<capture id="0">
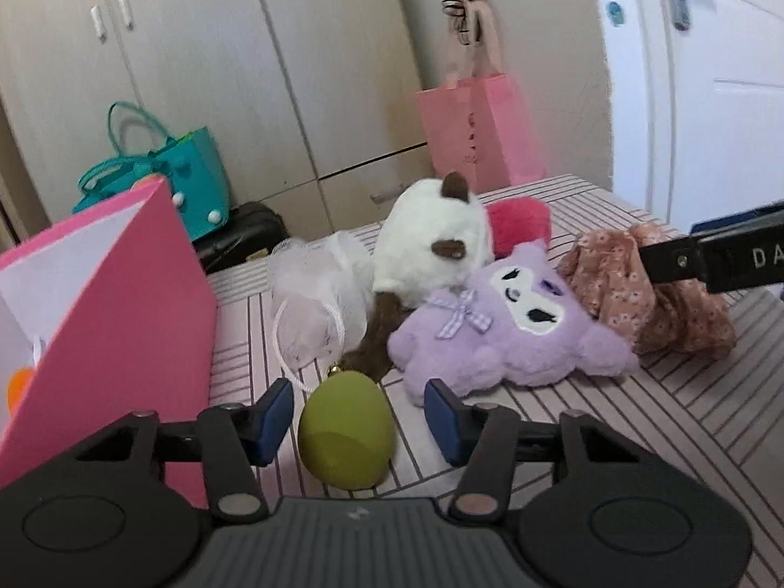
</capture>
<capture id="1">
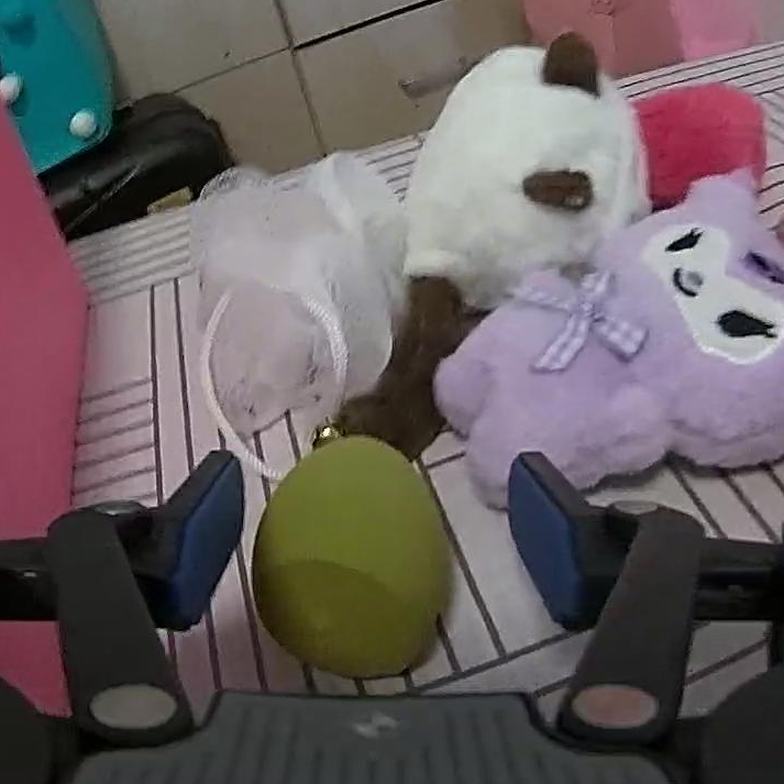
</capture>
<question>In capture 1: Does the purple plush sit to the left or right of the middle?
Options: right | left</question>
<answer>right</answer>
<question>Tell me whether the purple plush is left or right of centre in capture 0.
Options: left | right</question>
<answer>right</answer>
